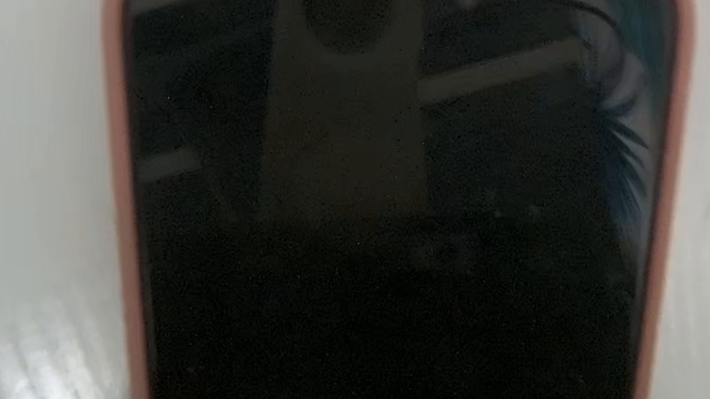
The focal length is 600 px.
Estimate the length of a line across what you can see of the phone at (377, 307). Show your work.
True size ≈ 7.6 cm
Opposite edges: (126, 307), (657, 307)
Apparent size = 657 - 126 = 531 px
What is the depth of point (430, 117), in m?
0.08
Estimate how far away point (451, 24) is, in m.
0.08
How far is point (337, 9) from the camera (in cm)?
7.4
